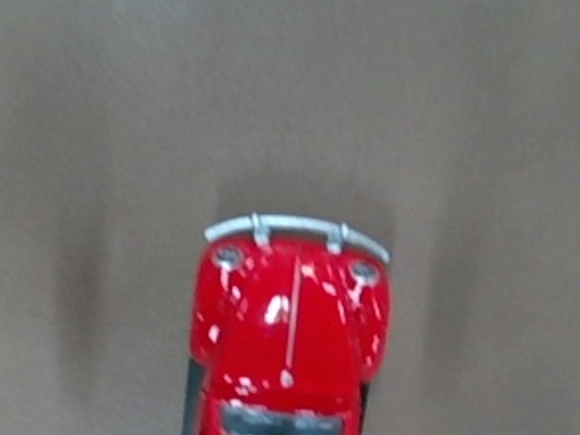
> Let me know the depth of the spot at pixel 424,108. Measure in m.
0.181 m
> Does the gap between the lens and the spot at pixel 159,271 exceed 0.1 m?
yes
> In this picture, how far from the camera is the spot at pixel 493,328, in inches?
7.4 in
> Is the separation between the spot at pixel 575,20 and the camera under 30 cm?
yes
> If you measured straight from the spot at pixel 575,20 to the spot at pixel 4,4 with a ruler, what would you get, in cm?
12.8 cm
